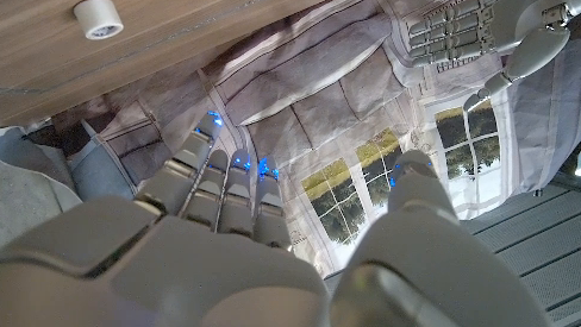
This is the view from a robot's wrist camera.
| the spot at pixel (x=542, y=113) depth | 98.9 centimeters |
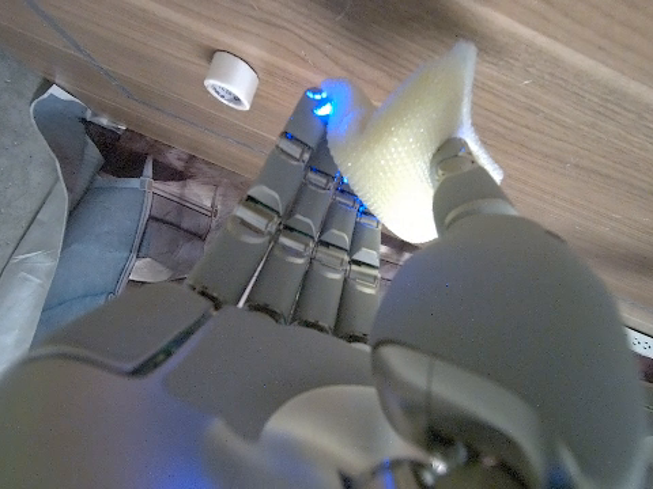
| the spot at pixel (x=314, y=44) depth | 21.0 centimeters |
